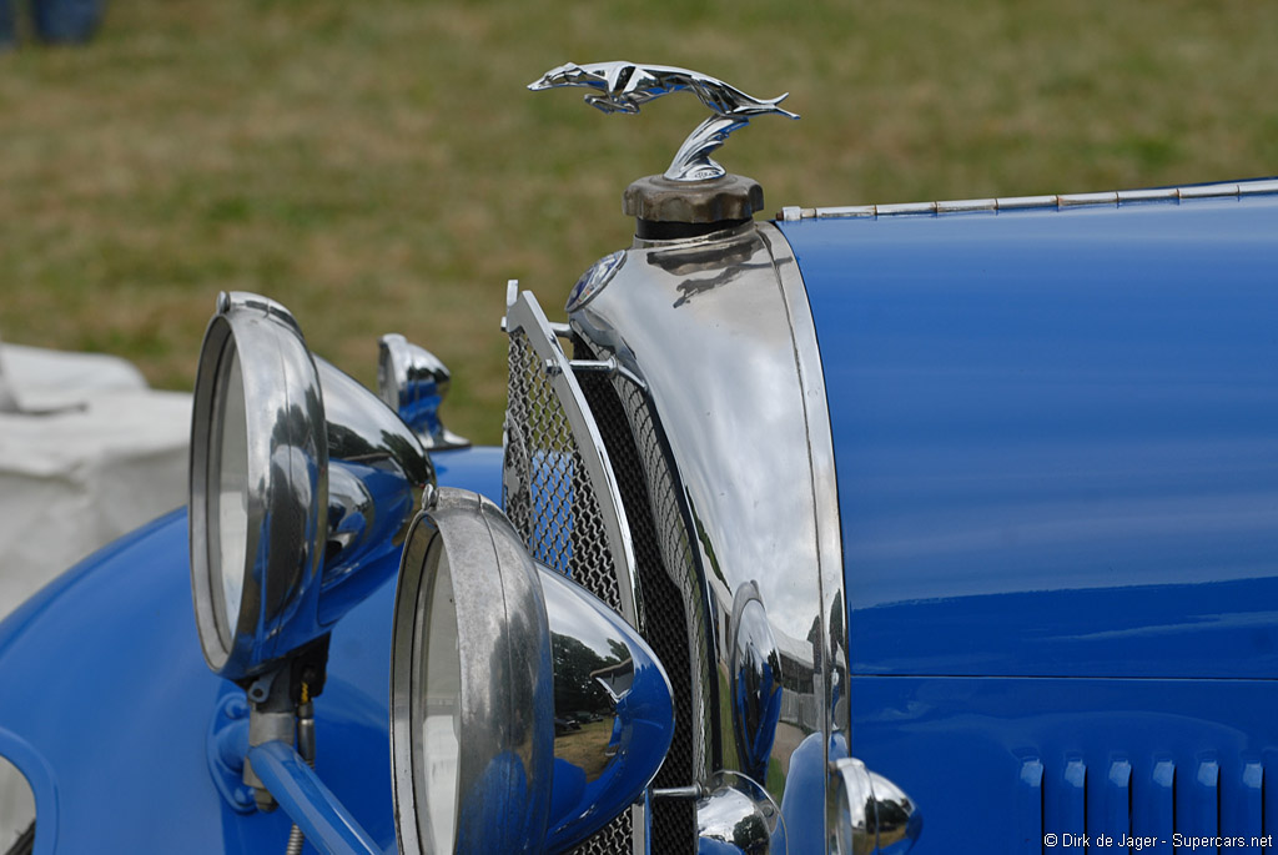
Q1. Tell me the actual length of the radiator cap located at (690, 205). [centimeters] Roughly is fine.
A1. 7 cm

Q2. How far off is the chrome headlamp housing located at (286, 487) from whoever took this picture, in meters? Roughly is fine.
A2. 1.19 m

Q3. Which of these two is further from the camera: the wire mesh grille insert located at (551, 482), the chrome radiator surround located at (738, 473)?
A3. The wire mesh grille insert

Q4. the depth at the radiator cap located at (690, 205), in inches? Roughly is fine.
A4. 48 in

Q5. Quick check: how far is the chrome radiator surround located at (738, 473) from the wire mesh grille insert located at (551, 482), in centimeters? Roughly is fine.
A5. 24 cm

